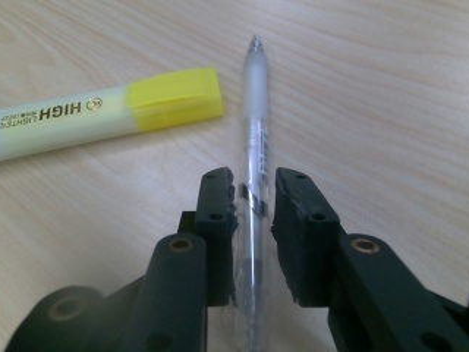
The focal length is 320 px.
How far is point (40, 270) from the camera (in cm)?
12.4
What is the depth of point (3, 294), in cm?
12.1
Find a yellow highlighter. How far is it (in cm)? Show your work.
Pixel: (166, 100)
Opposite edges: (83, 94), (92, 140)
Size in pixels = √((92 − 83)² + (140 − 94)²) = 47 px
Actual size ≈ 2.2 cm
Depth = focal length × actual size / size in pixels = 320 × 2.2 / 47 = 15.0 cm
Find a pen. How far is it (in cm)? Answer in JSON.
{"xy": [254, 189], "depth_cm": 10.9}
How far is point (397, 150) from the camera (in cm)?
13.3
